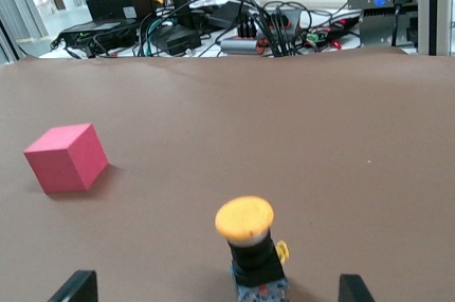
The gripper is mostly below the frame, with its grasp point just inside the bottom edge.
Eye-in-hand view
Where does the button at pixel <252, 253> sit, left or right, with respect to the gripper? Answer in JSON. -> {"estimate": "right"}
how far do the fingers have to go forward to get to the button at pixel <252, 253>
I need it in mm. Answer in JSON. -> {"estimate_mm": 98}
